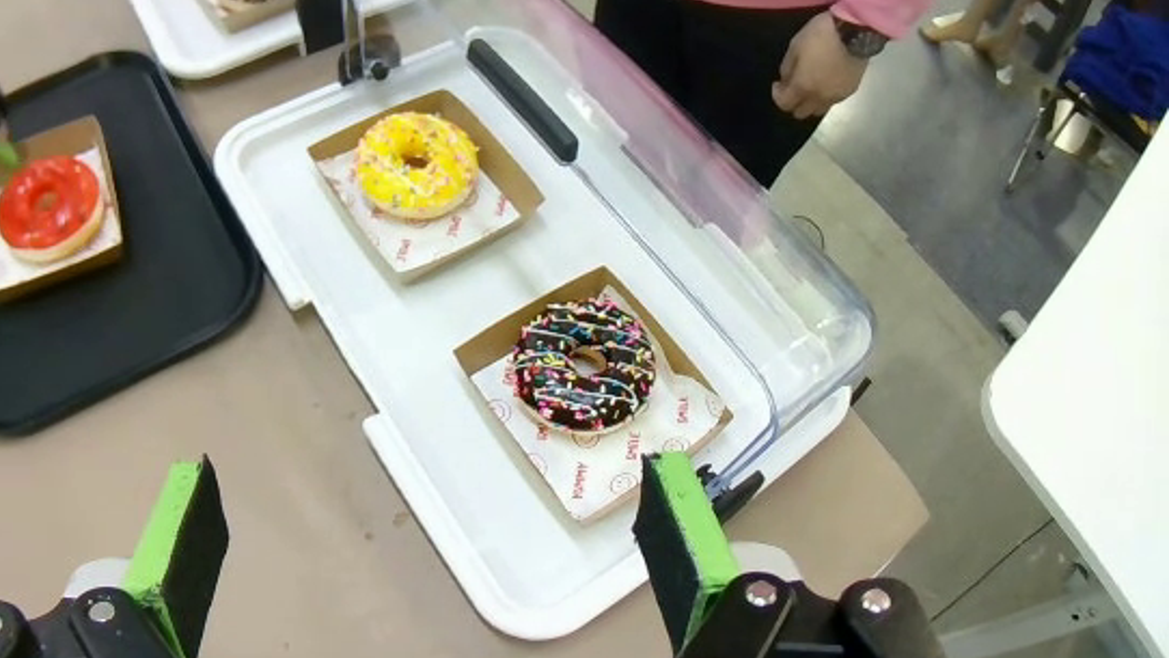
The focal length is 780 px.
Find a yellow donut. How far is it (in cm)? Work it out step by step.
Position in the image: (415, 158)
Edge pixels: (356, 166), (477, 166)
Size in pixels = 477 - 356 = 121 px
Actual size ≈ 9.2 cm
Depth = focal length × actual size / size in pixels = 780 × 9.2 / 121 = 59.3 cm
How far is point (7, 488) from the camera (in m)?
0.450
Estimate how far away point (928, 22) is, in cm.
232.6
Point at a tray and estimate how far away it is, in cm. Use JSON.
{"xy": [26, 363], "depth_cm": 51.0}
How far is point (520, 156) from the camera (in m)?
0.634
